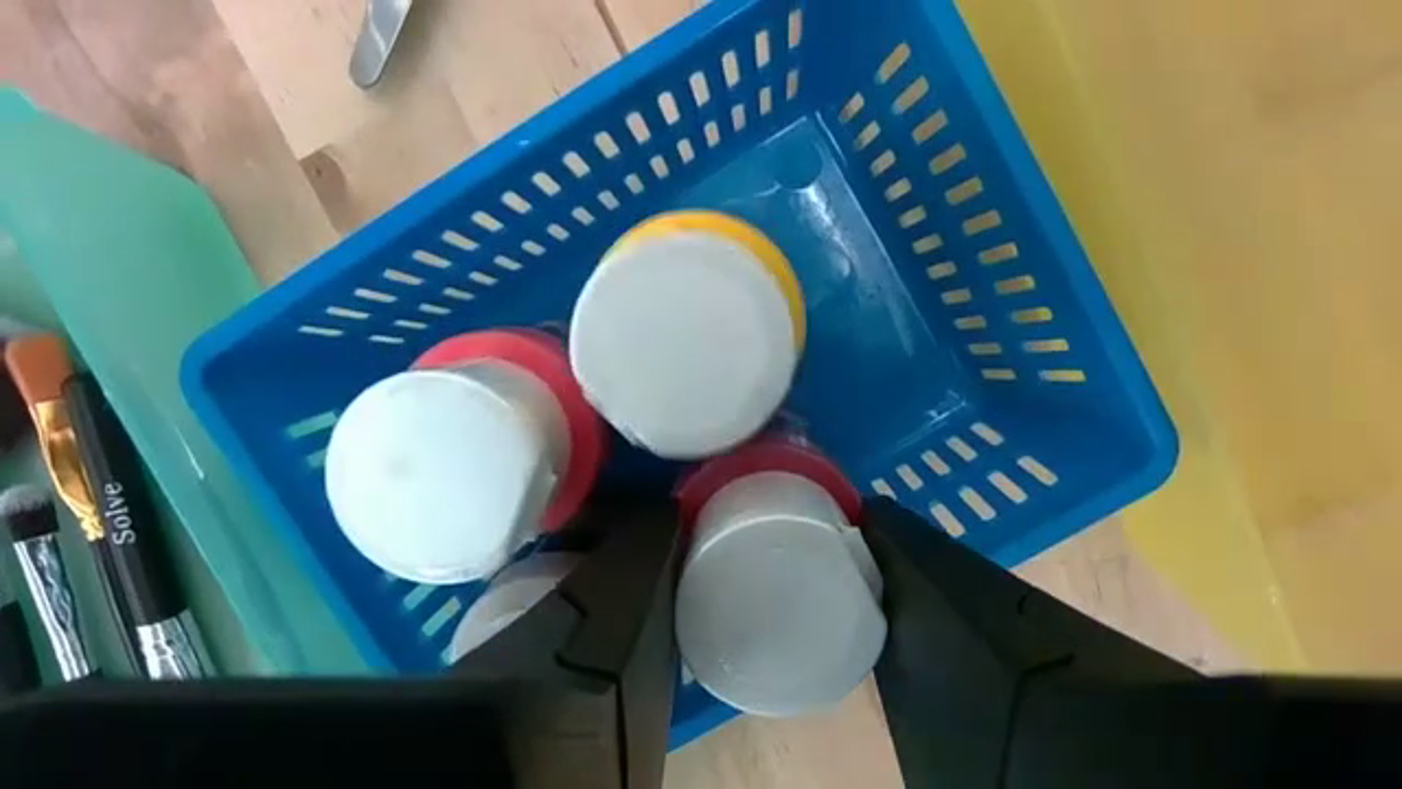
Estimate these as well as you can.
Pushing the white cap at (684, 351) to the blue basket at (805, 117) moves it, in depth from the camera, farther
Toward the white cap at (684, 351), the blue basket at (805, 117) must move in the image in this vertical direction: down.
